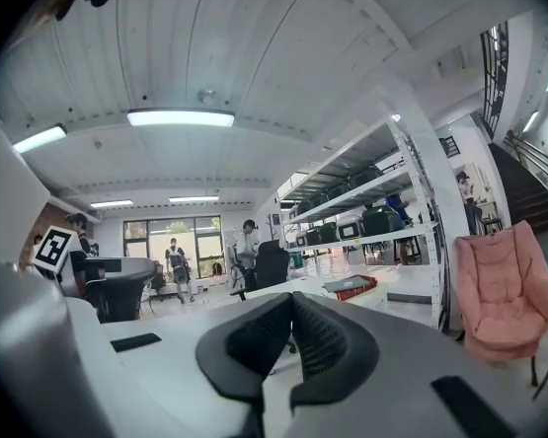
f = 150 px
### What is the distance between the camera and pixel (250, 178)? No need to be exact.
157 inches.

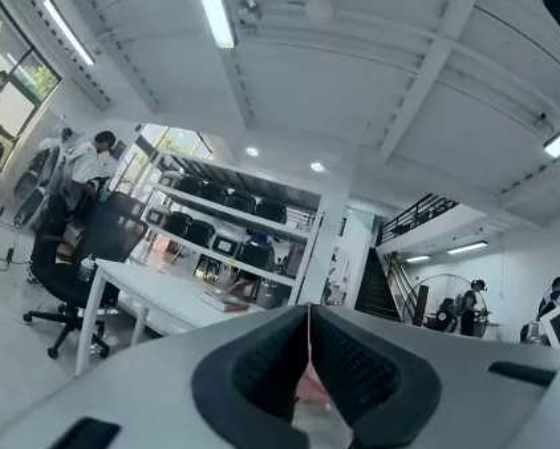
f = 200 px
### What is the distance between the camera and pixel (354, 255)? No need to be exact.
169 inches.

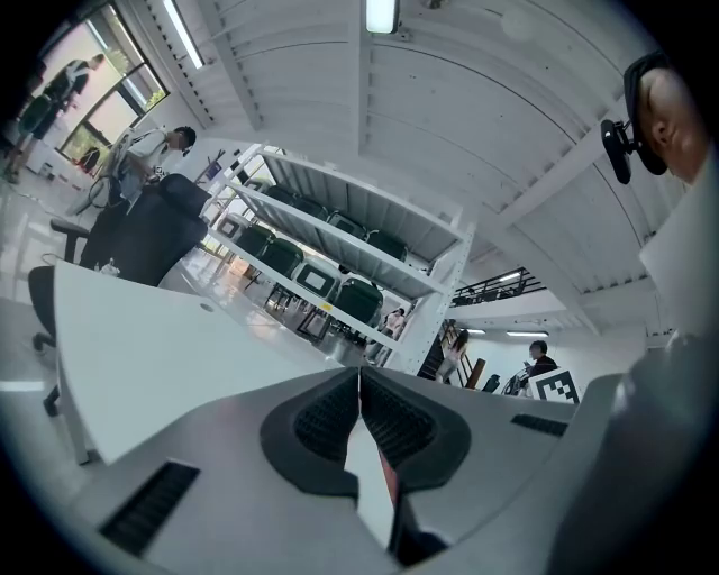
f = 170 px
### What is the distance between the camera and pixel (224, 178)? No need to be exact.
142 inches.

